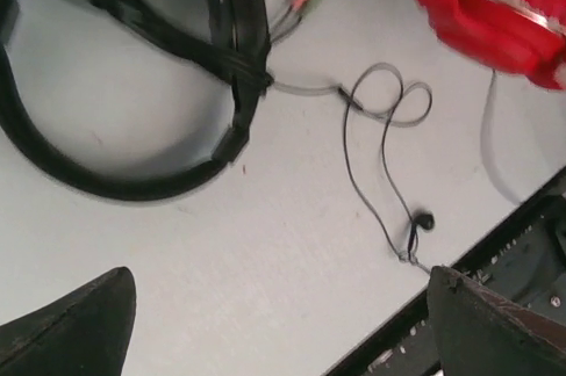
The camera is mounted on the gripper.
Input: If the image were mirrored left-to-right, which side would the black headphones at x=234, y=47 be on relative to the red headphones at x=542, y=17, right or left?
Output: right
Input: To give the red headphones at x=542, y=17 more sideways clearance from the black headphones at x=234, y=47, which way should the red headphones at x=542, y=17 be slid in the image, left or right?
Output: right
